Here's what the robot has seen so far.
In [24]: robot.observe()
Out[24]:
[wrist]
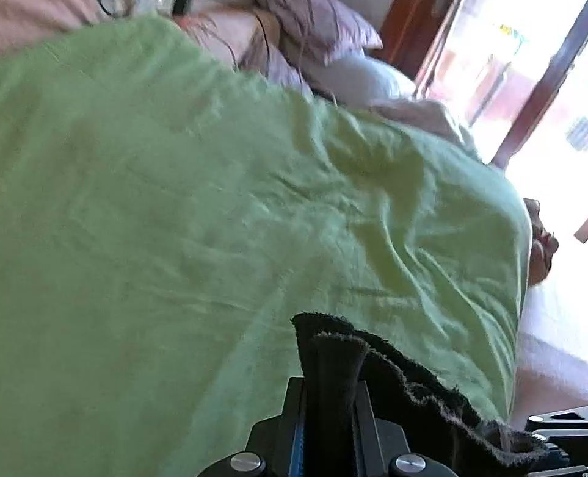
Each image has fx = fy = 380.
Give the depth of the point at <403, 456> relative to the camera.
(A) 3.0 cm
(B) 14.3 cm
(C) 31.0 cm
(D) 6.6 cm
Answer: D
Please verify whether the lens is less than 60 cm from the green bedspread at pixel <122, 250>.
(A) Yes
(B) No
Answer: A
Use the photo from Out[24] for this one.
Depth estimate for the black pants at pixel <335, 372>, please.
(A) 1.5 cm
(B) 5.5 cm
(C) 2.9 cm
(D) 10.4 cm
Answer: D
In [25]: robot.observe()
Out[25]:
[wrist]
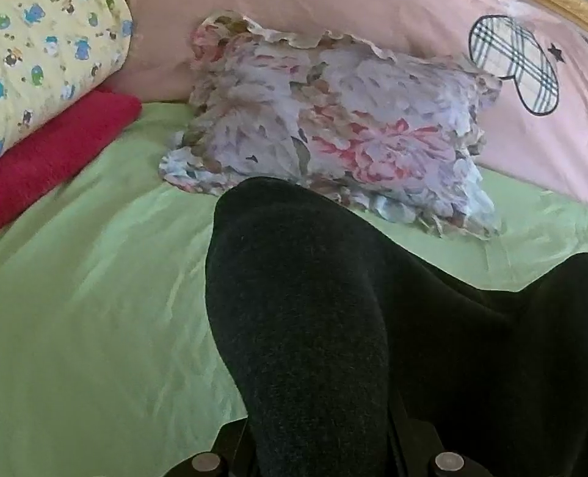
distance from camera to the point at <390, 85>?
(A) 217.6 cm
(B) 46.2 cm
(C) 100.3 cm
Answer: B
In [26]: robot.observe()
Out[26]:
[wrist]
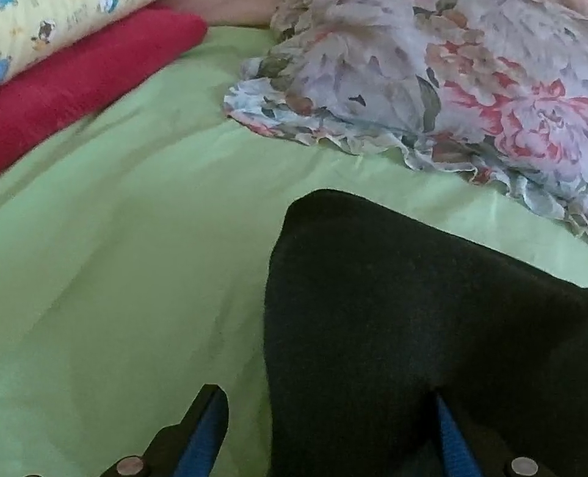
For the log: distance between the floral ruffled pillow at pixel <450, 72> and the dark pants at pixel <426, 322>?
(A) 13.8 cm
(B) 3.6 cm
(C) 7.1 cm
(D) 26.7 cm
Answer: D
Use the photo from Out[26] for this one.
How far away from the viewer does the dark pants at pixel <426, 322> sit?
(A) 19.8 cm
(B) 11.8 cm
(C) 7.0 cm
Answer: B
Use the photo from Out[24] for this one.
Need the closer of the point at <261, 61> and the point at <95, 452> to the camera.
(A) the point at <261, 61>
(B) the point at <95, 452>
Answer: B
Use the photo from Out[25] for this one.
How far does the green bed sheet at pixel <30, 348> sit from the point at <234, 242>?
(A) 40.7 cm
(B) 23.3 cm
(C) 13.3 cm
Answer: B
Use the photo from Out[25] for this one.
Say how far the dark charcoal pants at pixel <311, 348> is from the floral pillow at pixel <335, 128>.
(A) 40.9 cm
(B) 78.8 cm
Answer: A
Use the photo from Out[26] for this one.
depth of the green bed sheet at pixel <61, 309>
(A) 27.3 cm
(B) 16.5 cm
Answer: B
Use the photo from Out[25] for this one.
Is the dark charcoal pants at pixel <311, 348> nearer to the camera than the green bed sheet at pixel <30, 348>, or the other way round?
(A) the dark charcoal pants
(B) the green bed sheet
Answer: A
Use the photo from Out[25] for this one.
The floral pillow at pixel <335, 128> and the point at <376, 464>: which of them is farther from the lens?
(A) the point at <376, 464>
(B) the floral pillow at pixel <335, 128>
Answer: B
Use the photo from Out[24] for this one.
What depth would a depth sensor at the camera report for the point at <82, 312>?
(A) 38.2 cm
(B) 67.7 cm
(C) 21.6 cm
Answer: C
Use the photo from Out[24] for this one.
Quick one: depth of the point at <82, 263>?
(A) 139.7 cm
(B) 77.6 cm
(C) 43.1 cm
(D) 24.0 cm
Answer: D
